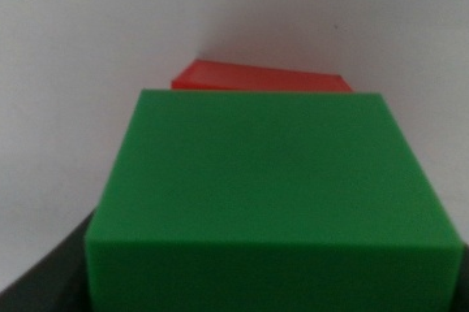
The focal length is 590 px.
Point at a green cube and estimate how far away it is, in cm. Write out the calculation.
Pixel: (274, 202)
Endpoints: (98, 207), (442, 207)
Apparent size = 442 - 98 = 344 px
Physical size: about 5.0 cm
Distance from the camera = focal length * physical size / apparent size = 590 * 5.0 / 344 = 8.6 cm
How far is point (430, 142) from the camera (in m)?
0.19
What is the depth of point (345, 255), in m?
0.08
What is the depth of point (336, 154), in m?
0.10
